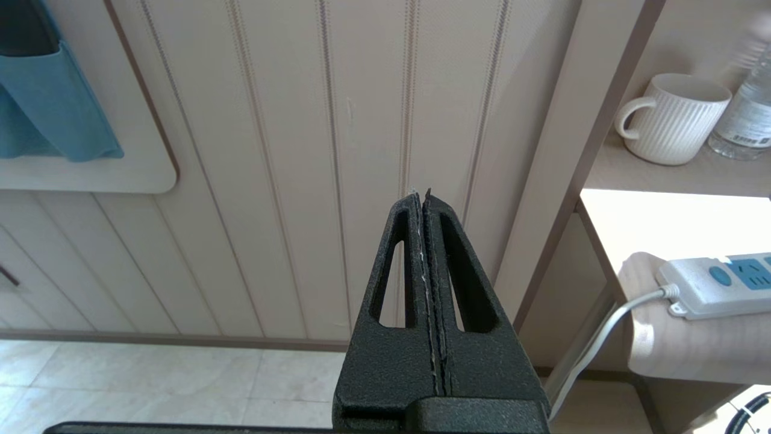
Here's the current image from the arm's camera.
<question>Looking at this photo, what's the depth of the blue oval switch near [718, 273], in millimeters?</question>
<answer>approximately 334 mm</answer>
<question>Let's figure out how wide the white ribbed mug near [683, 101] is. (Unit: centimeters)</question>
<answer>approximately 9.2 cm</answer>
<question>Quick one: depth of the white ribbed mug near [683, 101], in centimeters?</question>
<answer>approximately 44.0 cm</answer>
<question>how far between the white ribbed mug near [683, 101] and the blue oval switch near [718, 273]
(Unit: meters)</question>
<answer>approximately 0.216 m</answer>
